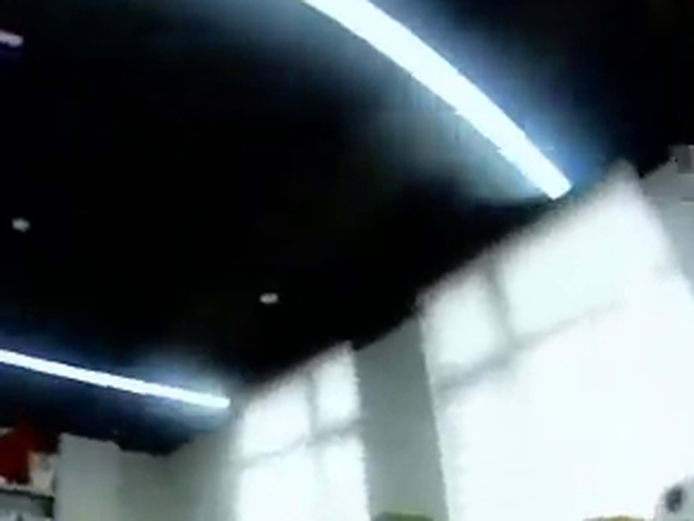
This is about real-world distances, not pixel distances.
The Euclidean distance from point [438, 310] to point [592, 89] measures 1.77 meters.
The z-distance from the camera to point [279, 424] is 4.20 meters.
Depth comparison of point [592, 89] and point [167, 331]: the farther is point [167, 331].
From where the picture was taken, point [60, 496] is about 4.13 meters away.
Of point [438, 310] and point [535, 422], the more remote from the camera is point [438, 310].
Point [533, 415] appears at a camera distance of 2.53 meters.
